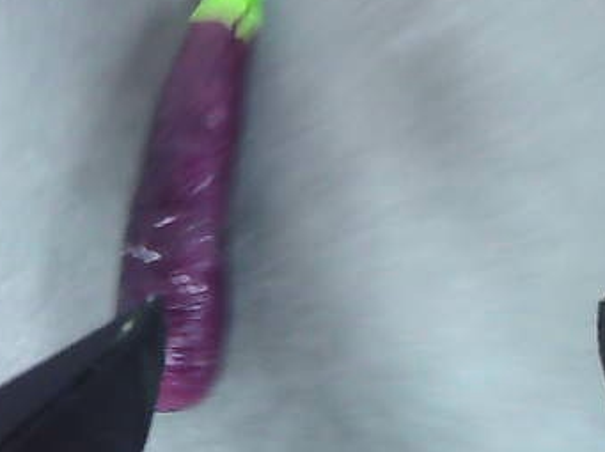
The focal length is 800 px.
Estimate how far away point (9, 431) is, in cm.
8.7
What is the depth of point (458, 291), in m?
0.31
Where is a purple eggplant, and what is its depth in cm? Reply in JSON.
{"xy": [180, 210], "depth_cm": 28.2}
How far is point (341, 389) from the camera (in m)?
0.30
